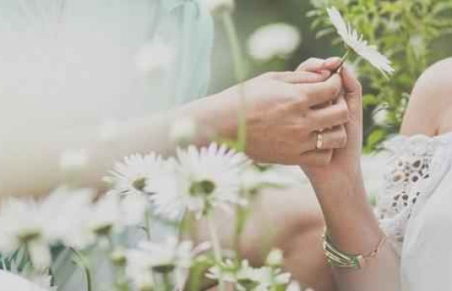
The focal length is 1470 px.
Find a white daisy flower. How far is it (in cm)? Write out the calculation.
Pixel: (202, 181)
Edge pixels: (156, 208), (246, 157)
Apparent span = √((246 - 156)² + (208 - 157)²) = 103 px
Physical span ≈ 6.8 cm
Distance = focal length × physical span / apparent span = 1470 × 6.8 / 103 = 97.0 cm
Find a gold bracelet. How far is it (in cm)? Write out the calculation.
Pixel: (347, 257)
Edge pixels: (325, 254), (376, 255)
Apparent span = √((376 - 325)² + (255 - 254)²) = 51 px
Physical span ≈ 5.5 cm
Distance = focal length × physical span / apparent span = 1470 × 5.5 / 51 = 158.5 cm
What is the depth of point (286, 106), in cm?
137.2
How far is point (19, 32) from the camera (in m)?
1.51
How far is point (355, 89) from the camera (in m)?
1.46
